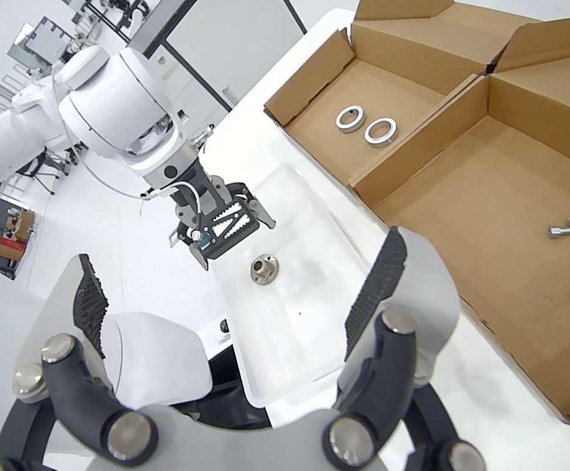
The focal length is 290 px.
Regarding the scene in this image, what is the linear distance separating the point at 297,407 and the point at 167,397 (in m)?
0.211

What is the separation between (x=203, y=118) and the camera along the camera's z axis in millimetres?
1073

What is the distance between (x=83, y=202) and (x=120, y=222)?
151.4cm

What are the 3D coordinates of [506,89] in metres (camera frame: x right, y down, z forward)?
(0.266, -0.176, 0.373)

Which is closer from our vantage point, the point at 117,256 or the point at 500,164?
the point at 500,164

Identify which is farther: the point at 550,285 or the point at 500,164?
the point at 500,164

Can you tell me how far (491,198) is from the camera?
1.262 ft

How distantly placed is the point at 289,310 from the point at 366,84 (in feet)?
1.479

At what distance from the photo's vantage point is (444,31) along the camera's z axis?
20.47 inches

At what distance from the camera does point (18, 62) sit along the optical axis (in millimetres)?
4431

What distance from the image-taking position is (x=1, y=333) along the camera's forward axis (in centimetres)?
30.5

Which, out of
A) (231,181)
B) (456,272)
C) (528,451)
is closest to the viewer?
(528,451)

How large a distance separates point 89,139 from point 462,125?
473 mm

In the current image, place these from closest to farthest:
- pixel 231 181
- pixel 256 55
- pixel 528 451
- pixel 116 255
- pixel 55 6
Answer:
pixel 528 451
pixel 231 181
pixel 256 55
pixel 116 255
pixel 55 6

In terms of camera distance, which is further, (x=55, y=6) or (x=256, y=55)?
(x=55, y=6)

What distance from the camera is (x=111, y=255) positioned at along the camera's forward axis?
9.063ft

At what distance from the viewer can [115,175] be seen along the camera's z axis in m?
3.538

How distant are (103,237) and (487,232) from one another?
355.1 cm

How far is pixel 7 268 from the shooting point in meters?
4.170

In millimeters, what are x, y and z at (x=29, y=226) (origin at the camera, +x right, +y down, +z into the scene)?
(-4845, -165, 4804)

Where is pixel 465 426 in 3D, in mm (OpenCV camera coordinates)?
(182, 193, 306)

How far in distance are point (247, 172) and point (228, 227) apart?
0.416m

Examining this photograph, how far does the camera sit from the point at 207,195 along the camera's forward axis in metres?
0.333
